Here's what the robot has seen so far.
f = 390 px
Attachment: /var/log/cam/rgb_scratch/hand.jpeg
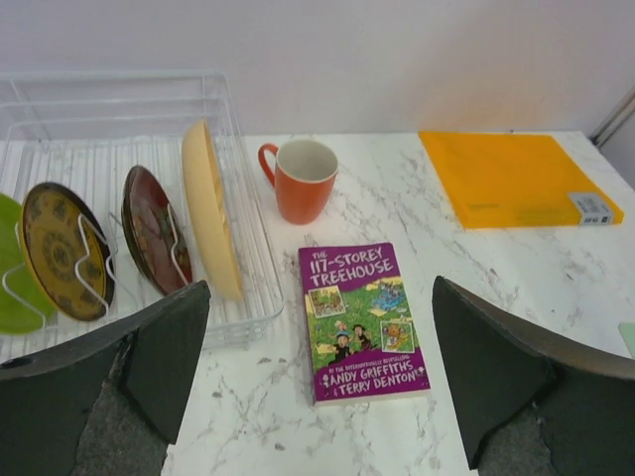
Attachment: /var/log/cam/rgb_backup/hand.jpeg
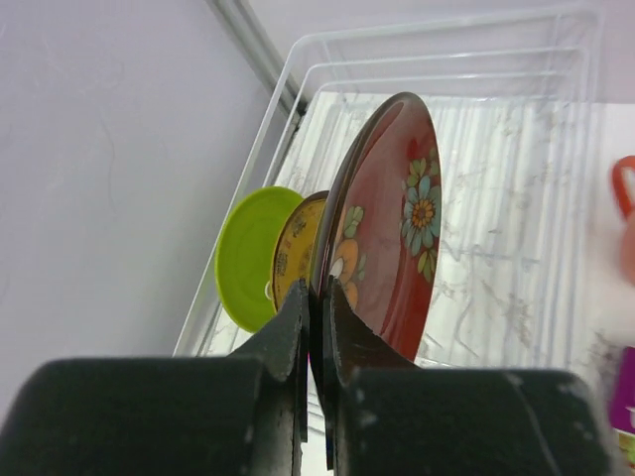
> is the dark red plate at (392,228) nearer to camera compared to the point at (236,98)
Yes
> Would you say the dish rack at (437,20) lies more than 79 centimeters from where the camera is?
No
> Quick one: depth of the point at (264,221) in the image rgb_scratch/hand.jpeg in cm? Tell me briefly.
Somewhere near 56.1 centimeters.
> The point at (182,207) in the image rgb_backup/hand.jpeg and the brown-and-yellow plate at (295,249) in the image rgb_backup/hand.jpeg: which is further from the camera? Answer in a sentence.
The point at (182,207) in the image rgb_backup/hand.jpeg is farther.
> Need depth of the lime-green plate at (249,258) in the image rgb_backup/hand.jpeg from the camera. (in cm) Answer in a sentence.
It's about 38.1 centimeters away.
